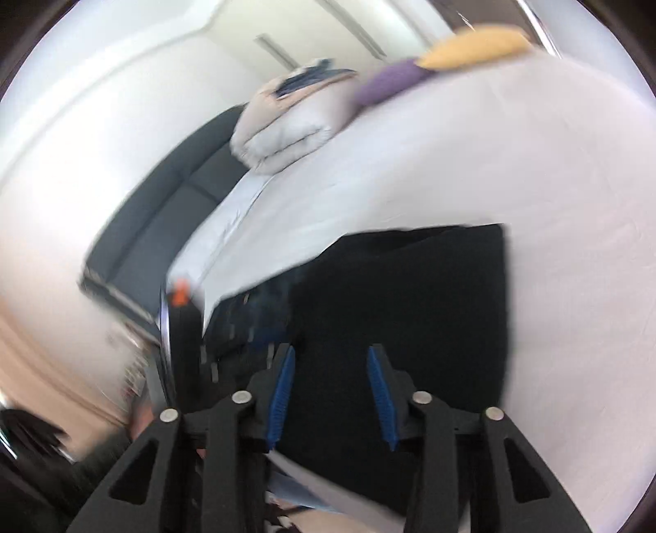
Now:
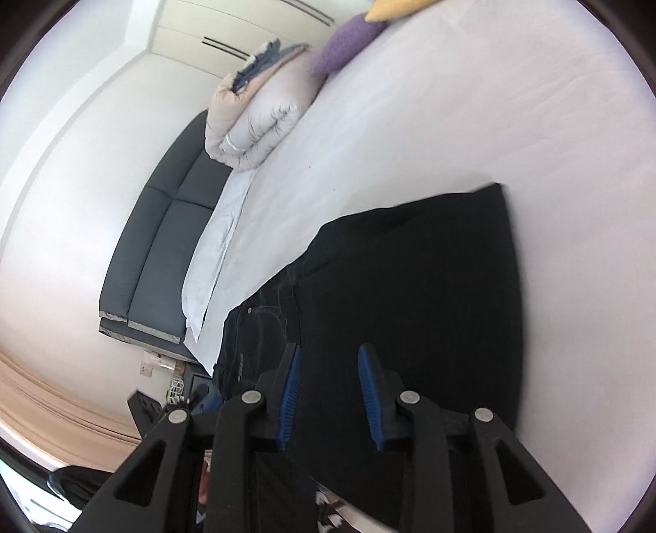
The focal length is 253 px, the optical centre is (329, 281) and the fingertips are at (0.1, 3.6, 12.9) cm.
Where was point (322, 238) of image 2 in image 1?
[336, 247]
